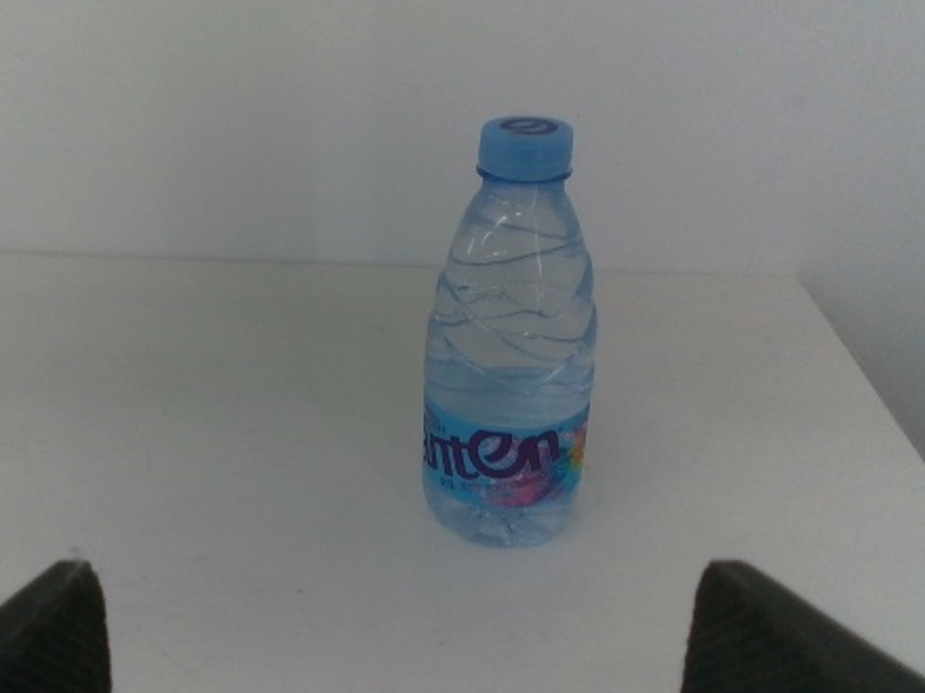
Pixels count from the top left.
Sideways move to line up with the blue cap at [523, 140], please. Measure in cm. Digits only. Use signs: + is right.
+5.1
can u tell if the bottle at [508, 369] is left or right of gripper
right
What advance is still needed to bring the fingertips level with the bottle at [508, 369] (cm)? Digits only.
22.7
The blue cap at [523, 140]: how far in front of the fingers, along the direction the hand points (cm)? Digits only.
22.2
